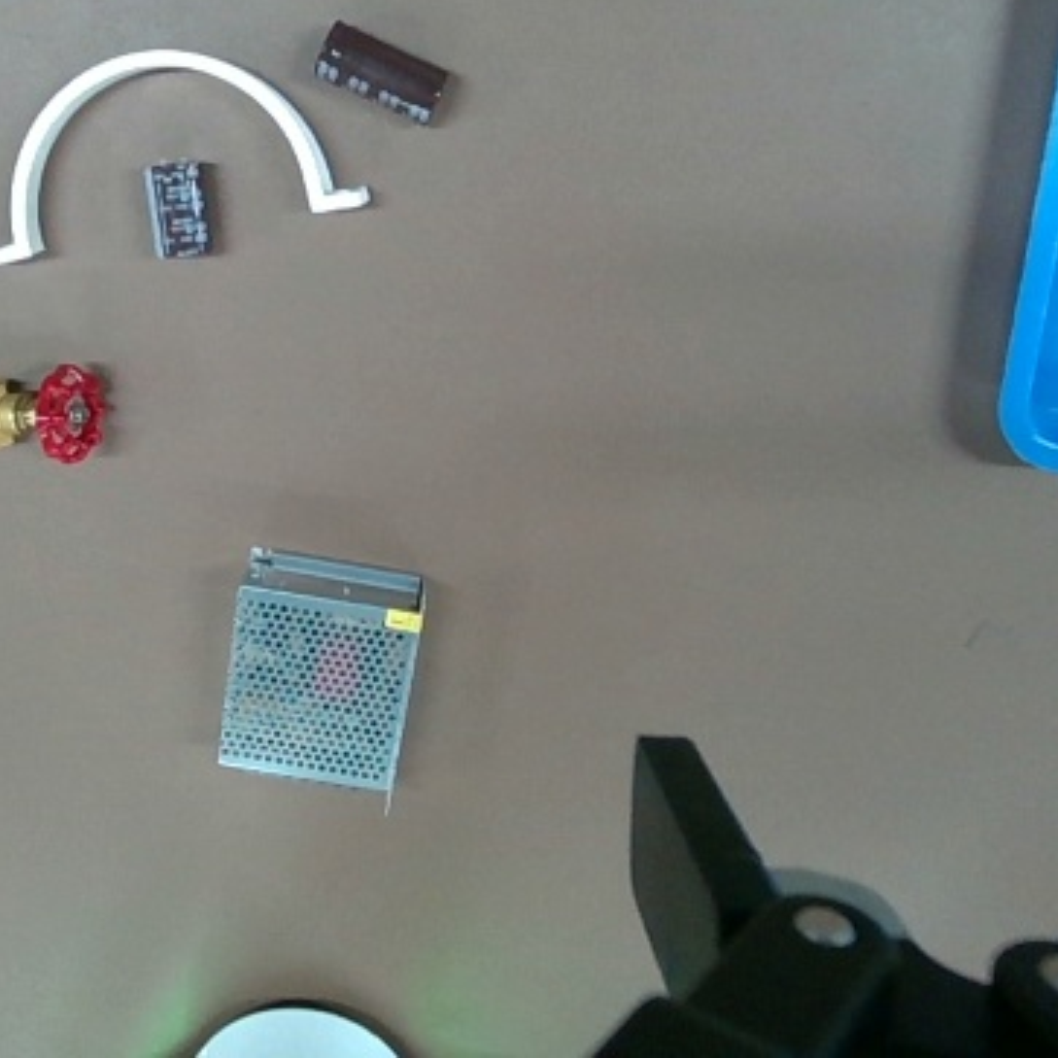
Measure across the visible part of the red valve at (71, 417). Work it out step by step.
True span ≈ 5.0 cm
Endpoints: (71, 365), (71, 461)
Apparent span = 461 − 365 = 96 px
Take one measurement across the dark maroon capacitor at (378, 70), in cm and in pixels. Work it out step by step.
True span ≈ 6.2 cm
Endpoints: (322, 46), (439, 98)
Apparent span = √((439 − 322)² + (98 − 46)²) = 128 px
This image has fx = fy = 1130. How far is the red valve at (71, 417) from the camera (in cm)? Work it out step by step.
Distance from the camera = focal length × true span ÷ apparent span = 1130 × 5.0 ÷ 96 = 58.9 cm
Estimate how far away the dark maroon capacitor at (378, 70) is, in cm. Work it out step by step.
Distance from the camera = focal length × true span ÷ apparent span = 1130 × 6.2 ÷ 128 = 54.7 cm
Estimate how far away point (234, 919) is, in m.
0.69
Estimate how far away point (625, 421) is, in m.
0.60
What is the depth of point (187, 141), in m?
0.58
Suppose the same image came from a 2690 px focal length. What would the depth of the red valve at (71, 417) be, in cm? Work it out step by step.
Distance from the camera = focal length × true span ÷ apparent span = 2690 × 5.0 ÷ 96 = 140.1 cm
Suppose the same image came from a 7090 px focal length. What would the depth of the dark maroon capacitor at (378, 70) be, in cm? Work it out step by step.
Distance from the camera = focal length × true span ÷ apparent span = 7090 × 6.2 ÷ 128 = 343.4 cm
